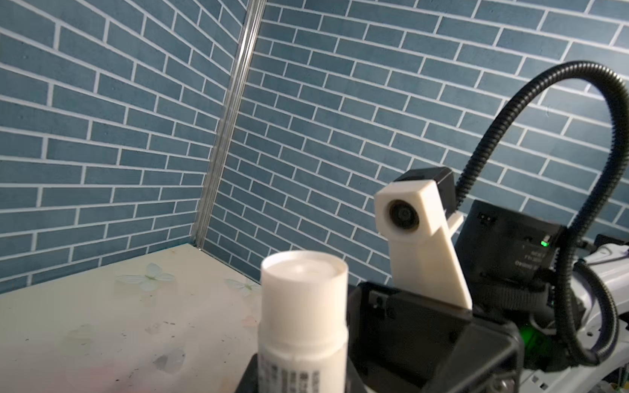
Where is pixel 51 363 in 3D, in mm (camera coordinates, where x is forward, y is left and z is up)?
(313, 370, -217)

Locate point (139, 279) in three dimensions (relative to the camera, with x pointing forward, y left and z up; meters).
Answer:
(0.537, 0.399, -0.176)

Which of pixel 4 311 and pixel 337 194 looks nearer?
pixel 4 311

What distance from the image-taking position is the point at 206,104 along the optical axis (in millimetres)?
696

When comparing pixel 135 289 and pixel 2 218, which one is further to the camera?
pixel 135 289

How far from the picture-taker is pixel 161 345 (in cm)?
40.7

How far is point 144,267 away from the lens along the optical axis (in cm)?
58.0

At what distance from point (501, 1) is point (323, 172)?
1.656 feet

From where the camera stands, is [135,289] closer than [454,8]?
Yes

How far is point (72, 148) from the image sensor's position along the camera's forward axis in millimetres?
433

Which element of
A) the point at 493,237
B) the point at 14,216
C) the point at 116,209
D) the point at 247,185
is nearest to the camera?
the point at 493,237

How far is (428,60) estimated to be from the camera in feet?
2.086

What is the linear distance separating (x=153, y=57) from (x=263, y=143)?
0.322 m

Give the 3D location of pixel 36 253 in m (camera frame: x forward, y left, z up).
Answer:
(0.424, 0.514, -0.096)

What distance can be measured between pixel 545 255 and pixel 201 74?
726 millimetres

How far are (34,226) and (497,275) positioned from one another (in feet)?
2.201

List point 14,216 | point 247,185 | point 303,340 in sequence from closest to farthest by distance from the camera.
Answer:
1. point 303,340
2. point 14,216
3. point 247,185

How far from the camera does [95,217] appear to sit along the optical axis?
0.505 m

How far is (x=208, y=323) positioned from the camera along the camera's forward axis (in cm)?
49.4

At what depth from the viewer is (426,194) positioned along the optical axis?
144 mm

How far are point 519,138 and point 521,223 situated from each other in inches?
20.26

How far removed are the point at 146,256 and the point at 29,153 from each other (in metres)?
0.323

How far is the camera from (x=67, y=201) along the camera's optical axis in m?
0.449
